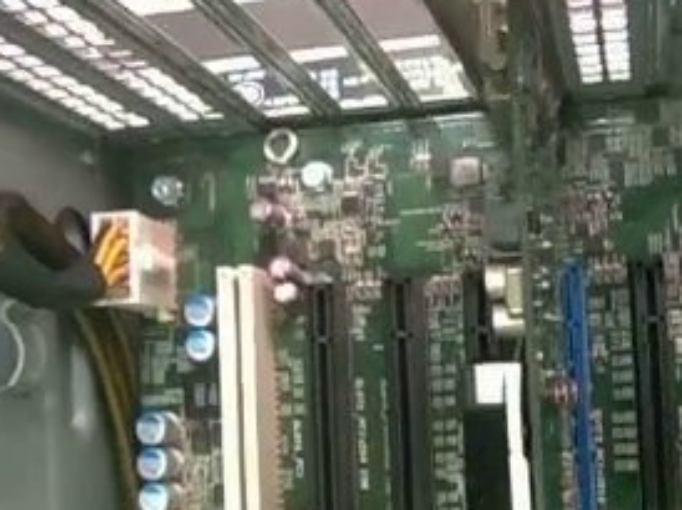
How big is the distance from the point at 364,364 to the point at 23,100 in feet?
0.330

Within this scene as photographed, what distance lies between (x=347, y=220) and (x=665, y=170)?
8.3cm

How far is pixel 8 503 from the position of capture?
0.229m

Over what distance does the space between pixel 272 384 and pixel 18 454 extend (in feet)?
0.202

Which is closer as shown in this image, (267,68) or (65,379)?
(267,68)

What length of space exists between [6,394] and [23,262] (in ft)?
0.113

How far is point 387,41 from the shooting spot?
21.5cm

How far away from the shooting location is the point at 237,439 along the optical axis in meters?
0.249

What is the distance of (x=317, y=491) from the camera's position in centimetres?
25.0

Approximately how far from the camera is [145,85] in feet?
0.789

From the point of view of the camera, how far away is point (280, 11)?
0.202 meters

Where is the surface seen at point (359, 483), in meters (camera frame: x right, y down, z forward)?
(0.005, 0.058, 0.248)

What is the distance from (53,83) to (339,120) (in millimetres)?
69

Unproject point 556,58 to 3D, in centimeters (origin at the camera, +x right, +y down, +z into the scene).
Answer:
(4.9, -4.4, 22.2)

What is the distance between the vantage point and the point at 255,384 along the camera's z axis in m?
0.251

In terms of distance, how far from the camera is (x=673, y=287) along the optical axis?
0.234 metres

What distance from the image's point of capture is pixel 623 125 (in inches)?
9.62

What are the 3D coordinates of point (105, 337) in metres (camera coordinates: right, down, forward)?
(-0.059, 0.022, 0.263)

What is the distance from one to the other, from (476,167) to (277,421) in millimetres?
83
